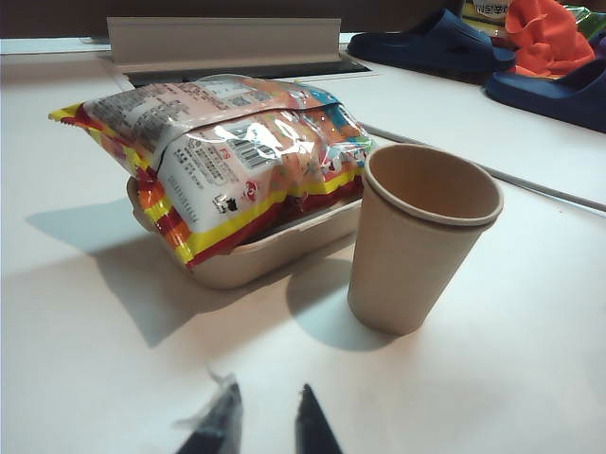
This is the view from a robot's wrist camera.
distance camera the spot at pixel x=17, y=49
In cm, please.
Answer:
54.9
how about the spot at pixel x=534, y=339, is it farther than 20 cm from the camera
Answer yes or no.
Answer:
Yes.
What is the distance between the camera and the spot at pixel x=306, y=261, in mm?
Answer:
311
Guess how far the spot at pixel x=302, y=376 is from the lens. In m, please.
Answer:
0.237
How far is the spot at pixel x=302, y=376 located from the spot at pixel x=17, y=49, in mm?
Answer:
576
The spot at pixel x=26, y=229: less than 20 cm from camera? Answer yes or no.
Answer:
No.
